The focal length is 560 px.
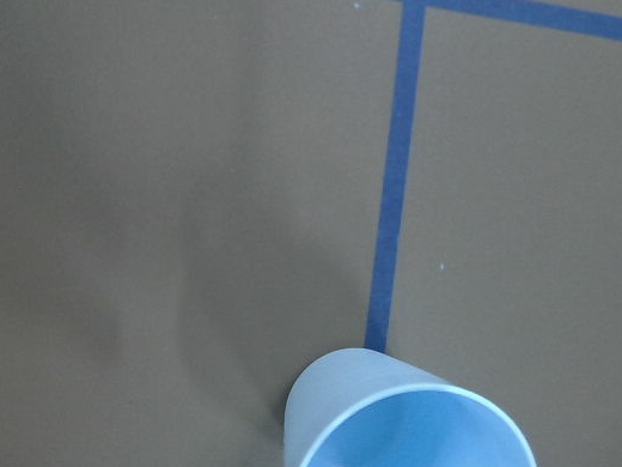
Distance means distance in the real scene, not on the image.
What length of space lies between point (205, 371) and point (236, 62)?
0.125m

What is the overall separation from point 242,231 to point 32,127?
88mm

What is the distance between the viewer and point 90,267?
217 millimetres

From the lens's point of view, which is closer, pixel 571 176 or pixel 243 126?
pixel 243 126

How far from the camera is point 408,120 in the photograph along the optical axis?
236mm

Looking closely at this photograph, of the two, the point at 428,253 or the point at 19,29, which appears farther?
the point at 428,253

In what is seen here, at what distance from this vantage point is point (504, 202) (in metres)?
0.246

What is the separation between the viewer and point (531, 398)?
25.5 cm

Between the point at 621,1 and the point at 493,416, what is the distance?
19.6 centimetres

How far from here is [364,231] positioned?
0.235 metres

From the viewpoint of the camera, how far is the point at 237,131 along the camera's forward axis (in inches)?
8.81

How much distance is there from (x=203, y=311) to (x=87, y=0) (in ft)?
0.416

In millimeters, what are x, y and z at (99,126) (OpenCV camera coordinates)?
(-81, -41, 215)

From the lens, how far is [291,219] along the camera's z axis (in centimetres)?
23.0

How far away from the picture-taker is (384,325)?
0.240 metres

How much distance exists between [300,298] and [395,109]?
0.089 m

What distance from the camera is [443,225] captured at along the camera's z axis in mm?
242

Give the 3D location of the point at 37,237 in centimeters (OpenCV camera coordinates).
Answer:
(-10.5, 0.2, 21.3)

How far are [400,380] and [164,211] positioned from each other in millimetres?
114

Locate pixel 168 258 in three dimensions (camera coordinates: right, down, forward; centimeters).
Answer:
(-5.7, 1.0, 22.2)

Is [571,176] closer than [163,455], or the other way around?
[163,455]
